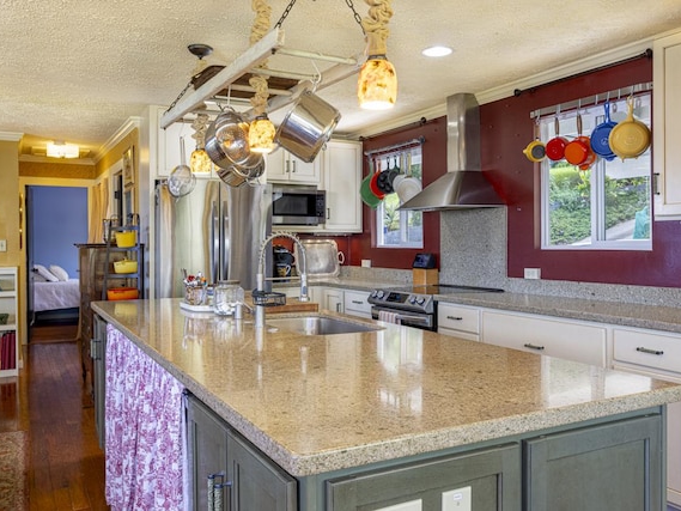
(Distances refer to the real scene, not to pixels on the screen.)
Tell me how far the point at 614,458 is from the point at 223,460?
3.05 feet

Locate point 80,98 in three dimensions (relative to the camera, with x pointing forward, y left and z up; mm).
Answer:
(4615, 1960, 1183)

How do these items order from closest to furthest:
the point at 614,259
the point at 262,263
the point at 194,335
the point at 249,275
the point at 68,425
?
the point at 194,335 < the point at 262,263 < the point at 614,259 < the point at 68,425 < the point at 249,275

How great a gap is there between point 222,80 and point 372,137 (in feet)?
11.9

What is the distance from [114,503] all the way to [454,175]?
3.04m

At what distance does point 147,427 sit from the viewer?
2.18 m

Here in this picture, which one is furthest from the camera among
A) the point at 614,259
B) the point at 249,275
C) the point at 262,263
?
the point at 249,275

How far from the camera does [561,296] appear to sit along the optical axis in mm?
3865

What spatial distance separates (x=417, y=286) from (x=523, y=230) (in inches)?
38.5

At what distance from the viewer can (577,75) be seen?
12.3 feet

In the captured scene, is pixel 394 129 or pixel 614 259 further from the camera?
pixel 394 129

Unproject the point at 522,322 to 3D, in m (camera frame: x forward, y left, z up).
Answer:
(3.39, -1.02, -0.37)

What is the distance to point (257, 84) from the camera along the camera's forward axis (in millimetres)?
2397

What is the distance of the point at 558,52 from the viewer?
353 cm

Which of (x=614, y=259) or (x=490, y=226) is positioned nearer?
(x=614, y=259)

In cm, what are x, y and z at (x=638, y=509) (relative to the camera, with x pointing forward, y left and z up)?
(146, -72, -61)

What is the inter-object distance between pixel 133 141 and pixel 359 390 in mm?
4722

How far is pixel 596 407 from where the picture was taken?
4.43 feet

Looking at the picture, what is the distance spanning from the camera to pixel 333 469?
106 cm

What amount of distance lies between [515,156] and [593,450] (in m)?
3.13

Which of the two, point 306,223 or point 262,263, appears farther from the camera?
point 306,223

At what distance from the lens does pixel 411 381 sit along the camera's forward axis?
1.58 meters

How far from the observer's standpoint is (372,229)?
5.95m
